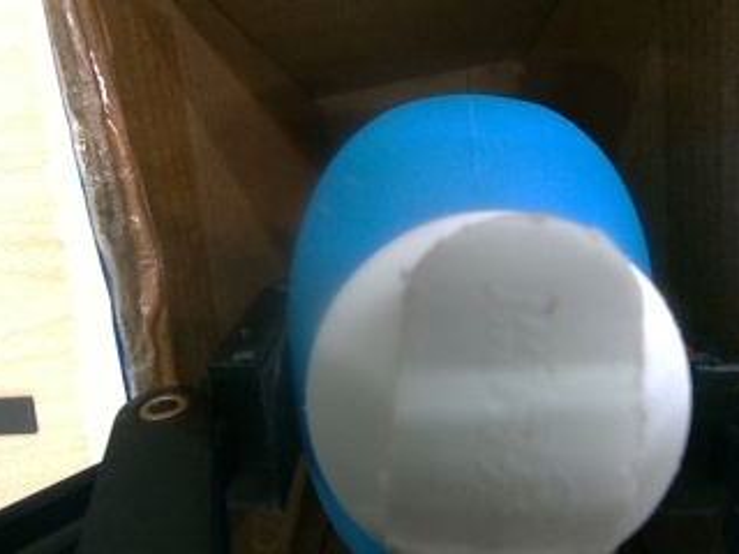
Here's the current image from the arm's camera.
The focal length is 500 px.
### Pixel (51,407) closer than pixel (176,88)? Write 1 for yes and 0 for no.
0

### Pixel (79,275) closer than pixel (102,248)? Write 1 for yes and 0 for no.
0

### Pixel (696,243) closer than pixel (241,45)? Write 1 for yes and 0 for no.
1

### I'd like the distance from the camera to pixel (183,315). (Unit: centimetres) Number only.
7.1

